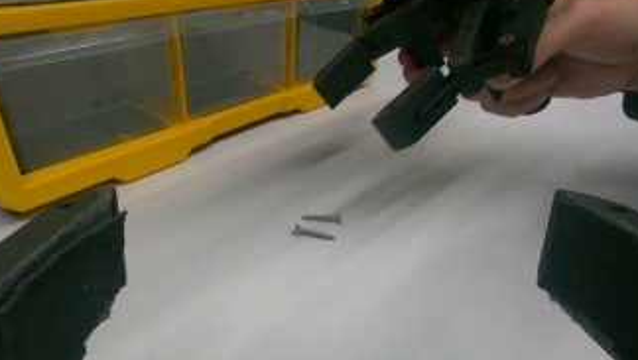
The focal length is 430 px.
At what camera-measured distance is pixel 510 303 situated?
221 millimetres

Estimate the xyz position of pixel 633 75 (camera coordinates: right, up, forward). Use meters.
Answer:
(0.189, 0.063, 0.267)

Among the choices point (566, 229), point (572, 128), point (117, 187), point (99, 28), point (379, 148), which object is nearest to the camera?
point (566, 229)

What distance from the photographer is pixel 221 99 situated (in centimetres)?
34.9

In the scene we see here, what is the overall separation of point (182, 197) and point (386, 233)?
136 mm

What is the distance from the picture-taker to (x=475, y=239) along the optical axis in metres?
0.265

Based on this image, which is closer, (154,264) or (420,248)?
(154,264)

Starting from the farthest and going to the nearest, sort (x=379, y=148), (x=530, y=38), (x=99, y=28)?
(x=379, y=148) → (x=99, y=28) → (x=530, y=38)

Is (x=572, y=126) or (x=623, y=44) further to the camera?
(x=572, y=126)

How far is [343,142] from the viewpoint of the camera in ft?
1.207

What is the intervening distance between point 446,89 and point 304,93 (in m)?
0.206

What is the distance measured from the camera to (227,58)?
0.337 m

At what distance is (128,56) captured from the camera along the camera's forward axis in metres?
0.270

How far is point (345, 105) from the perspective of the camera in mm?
438

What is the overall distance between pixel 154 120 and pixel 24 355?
26.6 cm

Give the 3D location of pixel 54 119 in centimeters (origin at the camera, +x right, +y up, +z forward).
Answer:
(-16.2, 3.7, 25.0)

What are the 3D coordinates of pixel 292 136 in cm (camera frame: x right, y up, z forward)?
(-2.4, 3.7, 37.0)

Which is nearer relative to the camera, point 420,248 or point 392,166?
point 420,248

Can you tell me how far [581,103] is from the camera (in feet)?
1.574

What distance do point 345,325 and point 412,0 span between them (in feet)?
0.636

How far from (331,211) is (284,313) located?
0.091 meters

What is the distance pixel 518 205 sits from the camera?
0.299 metres

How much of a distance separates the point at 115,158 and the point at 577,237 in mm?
274
